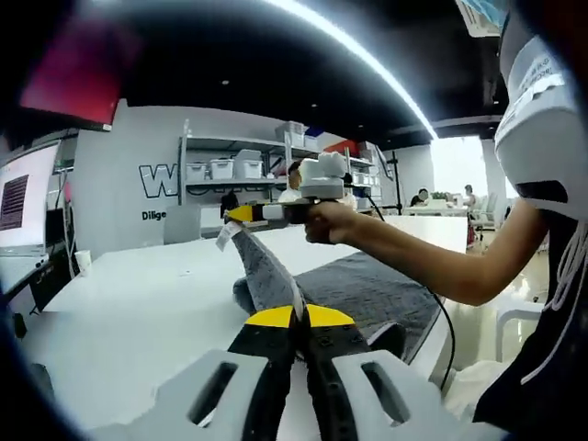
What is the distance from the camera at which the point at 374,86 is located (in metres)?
2.55

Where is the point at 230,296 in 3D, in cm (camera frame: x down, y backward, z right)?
(15.8, -36.6, -13.9)

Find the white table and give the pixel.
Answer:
(139, 312)

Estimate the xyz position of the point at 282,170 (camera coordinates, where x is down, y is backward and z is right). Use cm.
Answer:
(-85.8, -327.0, -25.2)

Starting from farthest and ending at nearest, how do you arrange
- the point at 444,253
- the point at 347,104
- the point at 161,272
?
the point at 347,104
the point at 161,272
the point at 444,253

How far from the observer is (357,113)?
11.453 ft

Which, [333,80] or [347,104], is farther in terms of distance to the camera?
[347,104]

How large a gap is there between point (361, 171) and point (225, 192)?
11.532 feet

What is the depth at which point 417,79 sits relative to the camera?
2.16 meters

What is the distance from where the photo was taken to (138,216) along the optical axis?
1.99m

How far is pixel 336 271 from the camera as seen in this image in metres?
0.46

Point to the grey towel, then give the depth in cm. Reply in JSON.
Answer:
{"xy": [368, 290], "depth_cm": 34.0}

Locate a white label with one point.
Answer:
[224,236]

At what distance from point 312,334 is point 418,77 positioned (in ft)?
12.35

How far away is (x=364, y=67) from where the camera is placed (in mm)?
2063

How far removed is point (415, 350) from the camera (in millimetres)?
162

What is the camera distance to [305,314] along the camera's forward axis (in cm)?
10.6

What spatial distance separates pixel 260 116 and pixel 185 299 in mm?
3627

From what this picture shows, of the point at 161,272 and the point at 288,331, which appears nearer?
the point at 288,331

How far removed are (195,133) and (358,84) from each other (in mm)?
2725
